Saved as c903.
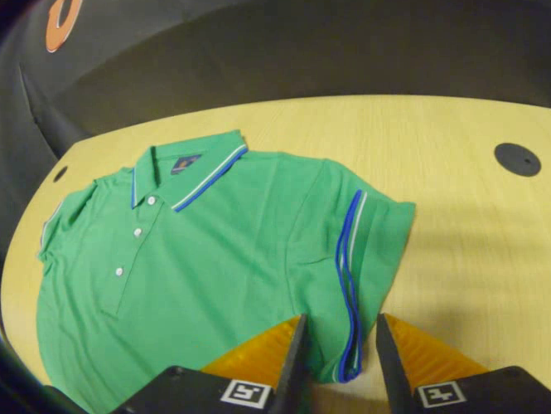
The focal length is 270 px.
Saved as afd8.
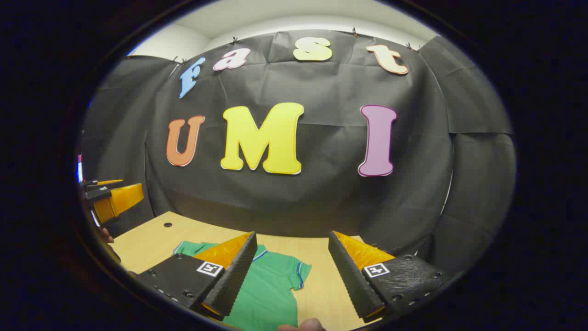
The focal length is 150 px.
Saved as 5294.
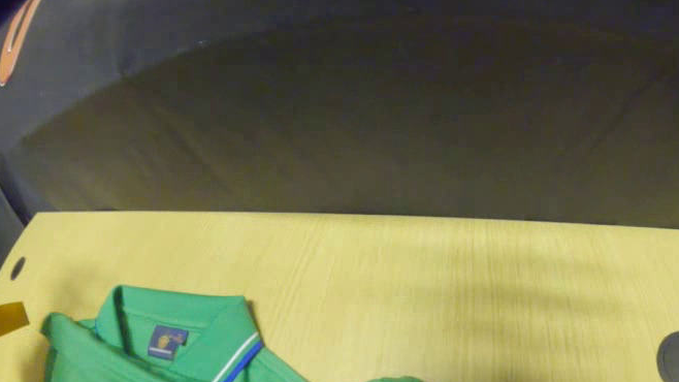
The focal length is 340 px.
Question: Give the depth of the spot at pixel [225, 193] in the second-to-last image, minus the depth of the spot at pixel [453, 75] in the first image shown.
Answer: 0.340 m

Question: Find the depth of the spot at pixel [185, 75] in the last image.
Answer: 0.194 m

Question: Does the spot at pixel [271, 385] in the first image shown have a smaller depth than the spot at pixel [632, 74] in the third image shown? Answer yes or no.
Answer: yes

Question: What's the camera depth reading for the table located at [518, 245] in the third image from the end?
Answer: 0.130 m

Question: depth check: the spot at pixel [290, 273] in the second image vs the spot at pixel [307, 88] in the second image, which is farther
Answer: the spot at pixel [307, 88] in the second image

